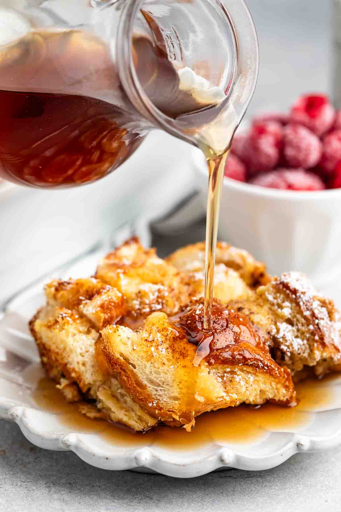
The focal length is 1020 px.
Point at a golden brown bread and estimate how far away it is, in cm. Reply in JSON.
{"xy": [187, 381], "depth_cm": 43.8}
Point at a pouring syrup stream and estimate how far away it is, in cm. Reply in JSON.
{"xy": [212, 230], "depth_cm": 44.3}
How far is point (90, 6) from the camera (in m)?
0.413
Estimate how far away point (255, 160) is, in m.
0.645
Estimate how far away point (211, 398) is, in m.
0.438
